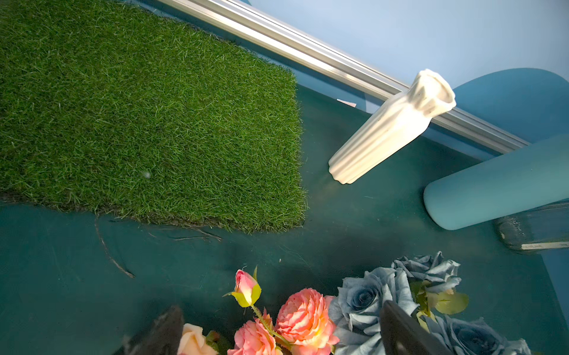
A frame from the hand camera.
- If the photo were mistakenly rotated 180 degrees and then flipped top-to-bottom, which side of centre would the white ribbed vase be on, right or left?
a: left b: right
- a
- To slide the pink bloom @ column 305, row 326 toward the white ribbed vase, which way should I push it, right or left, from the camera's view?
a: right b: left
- a
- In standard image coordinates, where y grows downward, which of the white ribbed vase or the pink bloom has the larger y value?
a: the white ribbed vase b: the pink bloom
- b
